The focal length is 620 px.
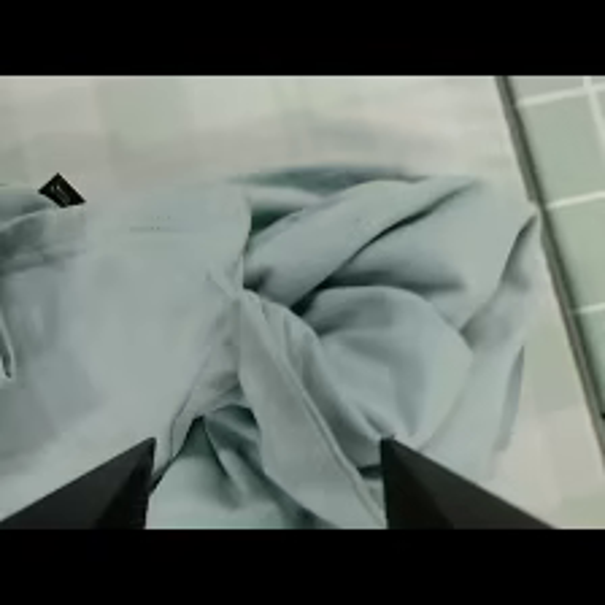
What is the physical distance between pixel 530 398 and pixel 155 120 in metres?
0.226

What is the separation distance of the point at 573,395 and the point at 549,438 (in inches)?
0.93

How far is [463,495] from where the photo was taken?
0.150 m

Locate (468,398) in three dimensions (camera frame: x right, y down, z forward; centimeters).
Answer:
(9.6, 2.9, 28.8)

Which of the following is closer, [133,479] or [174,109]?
[133,479]

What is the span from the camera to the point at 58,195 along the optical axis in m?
0.299

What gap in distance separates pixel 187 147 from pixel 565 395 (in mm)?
218

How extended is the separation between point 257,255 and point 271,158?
0.186 feet

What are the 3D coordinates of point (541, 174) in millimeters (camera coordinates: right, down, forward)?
(135, -79, 301)

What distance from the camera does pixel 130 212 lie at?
0.290m

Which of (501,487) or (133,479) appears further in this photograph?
(501,487)

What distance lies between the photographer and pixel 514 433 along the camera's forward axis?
0.971 ft

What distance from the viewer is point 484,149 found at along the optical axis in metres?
0.299

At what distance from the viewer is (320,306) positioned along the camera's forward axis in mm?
278

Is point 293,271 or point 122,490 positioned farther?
point 293,271

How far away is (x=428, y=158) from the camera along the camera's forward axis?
299 millimetres

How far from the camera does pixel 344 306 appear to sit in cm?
27.4

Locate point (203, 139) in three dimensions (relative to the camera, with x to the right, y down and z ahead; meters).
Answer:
(-0.029, -0.096, 0.302)

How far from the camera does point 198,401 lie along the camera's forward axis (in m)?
0.279

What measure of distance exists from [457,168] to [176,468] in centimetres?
19.5

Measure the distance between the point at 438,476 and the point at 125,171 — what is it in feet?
0.702
